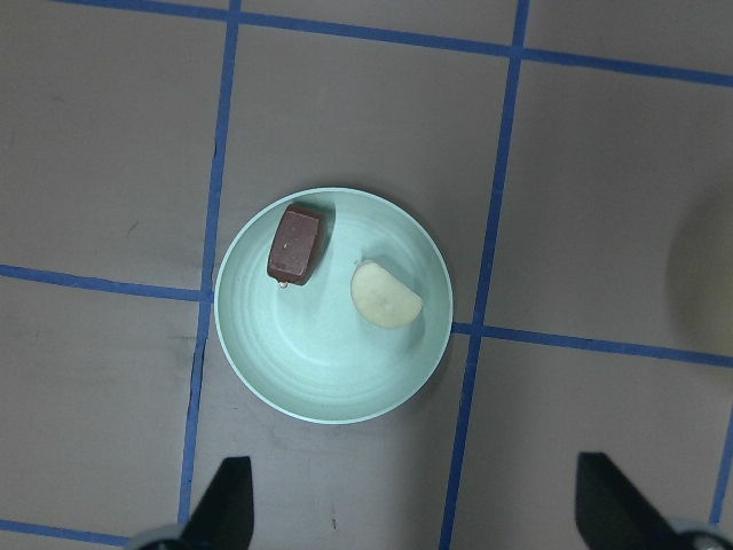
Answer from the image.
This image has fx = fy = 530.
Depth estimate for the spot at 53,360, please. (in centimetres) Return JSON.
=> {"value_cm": 47.6}
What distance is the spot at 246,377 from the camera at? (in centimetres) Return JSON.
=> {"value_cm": 45.1}
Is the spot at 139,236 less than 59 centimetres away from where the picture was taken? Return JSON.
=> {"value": true}
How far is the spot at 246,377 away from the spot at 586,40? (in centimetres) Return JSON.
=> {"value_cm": 40.6}
